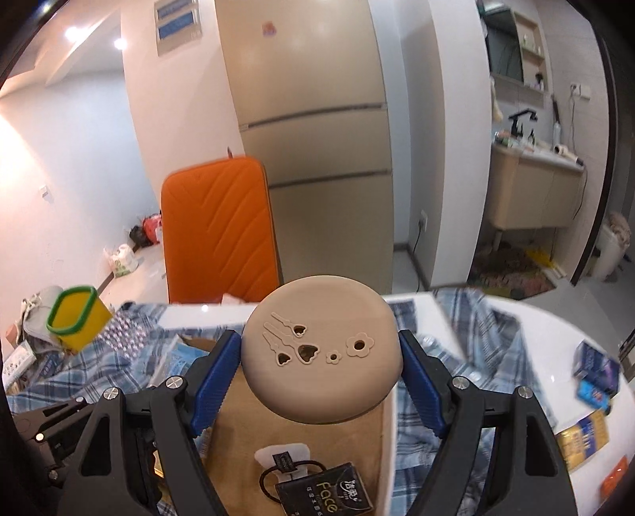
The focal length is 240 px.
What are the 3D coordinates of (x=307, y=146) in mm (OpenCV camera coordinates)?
(-33, -409, 751)

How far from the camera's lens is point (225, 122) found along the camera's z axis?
3.623 feet

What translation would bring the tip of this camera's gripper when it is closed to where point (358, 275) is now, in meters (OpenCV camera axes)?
(0.182, -0.001, 0.953)

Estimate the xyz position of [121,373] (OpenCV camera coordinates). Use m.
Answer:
(-0.273, 0.147, 0.234)

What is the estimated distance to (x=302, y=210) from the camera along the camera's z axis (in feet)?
2.948

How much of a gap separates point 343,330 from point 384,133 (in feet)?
2.628

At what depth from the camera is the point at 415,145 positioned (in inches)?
42.90

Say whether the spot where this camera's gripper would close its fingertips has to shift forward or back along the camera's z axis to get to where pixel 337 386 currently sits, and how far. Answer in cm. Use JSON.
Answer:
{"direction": "back", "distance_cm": 3.8}

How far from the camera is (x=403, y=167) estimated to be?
1.259 meters

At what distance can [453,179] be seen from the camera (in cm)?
85.2

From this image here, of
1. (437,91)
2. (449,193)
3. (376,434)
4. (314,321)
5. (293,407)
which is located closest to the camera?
(293,407)

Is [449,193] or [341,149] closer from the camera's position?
[341,149]

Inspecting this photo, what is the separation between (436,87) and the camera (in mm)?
681

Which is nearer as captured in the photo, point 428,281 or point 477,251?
point 428,281

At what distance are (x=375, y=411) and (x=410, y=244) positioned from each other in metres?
1.408

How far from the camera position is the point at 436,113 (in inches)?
30.14

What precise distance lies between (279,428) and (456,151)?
1032 millimetres

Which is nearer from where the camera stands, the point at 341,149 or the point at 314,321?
the point at 314,321

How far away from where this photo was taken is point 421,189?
1.149 m

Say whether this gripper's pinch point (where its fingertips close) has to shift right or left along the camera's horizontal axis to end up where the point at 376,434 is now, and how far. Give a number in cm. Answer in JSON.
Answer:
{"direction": "right", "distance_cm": 5.2}

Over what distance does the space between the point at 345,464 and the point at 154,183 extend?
5.808ft

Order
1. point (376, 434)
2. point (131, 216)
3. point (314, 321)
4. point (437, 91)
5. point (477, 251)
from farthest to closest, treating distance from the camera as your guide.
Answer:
point (131, 216), point (477, 251), point (437, 91), point (376, 434), point (314, 321)

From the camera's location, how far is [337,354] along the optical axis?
0.101 m

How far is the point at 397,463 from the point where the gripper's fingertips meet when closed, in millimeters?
148

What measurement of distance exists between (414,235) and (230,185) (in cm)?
120.9

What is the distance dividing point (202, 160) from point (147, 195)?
2.007 m

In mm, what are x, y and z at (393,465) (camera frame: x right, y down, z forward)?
(54, 138, 123)
